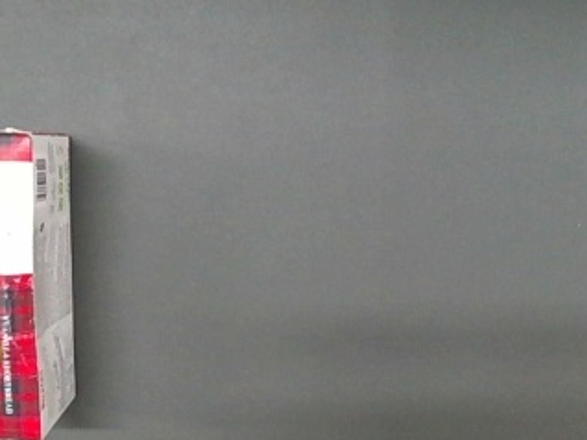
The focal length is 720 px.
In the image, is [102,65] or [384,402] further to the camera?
[384,402]

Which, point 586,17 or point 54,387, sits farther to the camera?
point 586,17

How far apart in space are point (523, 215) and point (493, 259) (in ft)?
0.129

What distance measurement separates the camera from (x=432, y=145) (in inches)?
21.42

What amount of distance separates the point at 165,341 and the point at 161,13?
0.790 ft

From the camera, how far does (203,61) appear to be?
1.728 feet

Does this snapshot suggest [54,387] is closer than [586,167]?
Yes

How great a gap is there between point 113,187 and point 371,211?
0.636 feet

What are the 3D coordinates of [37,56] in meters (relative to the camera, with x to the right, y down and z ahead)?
(-0.185, -0.117, 0.516)

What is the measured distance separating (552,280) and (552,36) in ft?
0.587

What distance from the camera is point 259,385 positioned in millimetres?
552

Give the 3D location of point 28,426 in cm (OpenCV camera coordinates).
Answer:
(-17.6, 13.6, 45.3)

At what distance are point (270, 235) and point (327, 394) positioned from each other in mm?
134

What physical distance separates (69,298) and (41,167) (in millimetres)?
117

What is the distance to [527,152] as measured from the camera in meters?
0.550

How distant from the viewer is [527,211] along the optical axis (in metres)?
0.554

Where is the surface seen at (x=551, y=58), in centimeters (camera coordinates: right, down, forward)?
(18.5, -11.5, 54.5)

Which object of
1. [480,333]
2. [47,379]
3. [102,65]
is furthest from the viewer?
[480,333]

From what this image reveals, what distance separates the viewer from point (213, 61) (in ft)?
1.730

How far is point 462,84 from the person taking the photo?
1.777ft

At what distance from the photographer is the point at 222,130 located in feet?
1.748

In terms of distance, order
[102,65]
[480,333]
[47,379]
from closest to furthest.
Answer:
[47,379], [102,65], [480,333]

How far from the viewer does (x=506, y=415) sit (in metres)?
0.568
